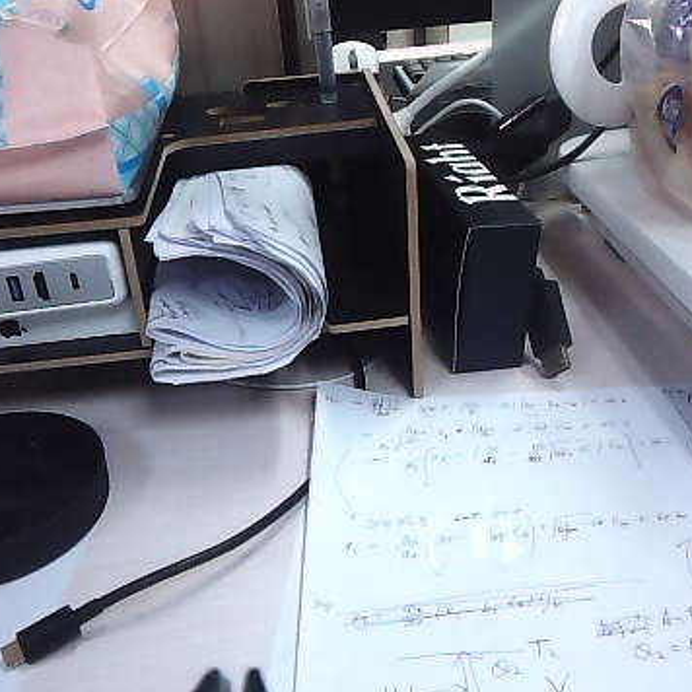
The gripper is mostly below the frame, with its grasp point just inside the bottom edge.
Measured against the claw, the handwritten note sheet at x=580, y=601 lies right.
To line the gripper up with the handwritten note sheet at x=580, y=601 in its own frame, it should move 95 mm to the right and 157 mm down.
